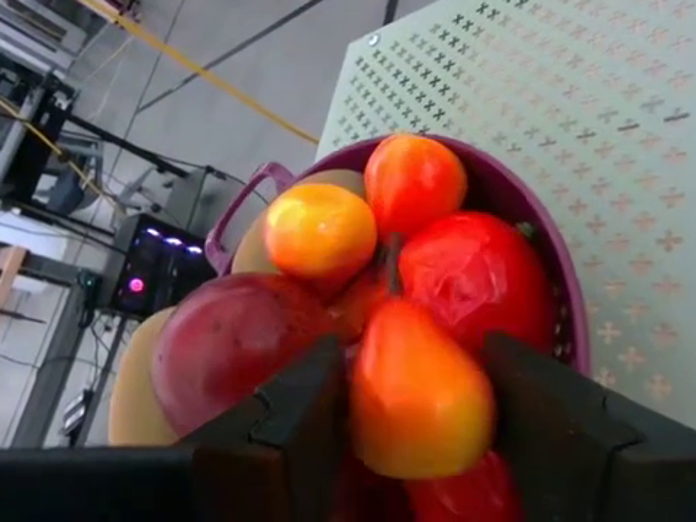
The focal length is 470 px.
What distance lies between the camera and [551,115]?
197 millimetres

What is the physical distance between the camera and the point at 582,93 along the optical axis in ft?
0.623

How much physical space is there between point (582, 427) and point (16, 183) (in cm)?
273.4

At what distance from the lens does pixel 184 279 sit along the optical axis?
235.4 centimetres

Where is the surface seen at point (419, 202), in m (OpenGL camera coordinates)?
(0.021, 0.017, -0.135)

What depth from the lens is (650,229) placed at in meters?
0.153

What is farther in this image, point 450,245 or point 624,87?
point 624,87

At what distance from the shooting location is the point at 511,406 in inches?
3.43

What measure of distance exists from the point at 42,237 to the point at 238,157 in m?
1.435

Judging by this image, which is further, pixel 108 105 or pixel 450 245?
pixel 108 105

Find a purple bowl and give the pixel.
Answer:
[553,276]

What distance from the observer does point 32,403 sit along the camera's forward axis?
7.135 feet

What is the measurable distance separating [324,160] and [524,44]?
4.94 inches

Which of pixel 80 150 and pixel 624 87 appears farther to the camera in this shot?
pixel 80 150

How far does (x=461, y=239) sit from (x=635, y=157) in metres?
0.092

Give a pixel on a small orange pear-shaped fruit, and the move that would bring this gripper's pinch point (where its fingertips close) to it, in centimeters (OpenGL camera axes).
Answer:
[413,393], offset (-0.3, -0.4, 2.3)

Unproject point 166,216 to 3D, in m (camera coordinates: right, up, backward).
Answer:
(-1.110, 0.270, -2.915)

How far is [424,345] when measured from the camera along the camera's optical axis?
91mm

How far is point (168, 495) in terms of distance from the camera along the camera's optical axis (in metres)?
0.037
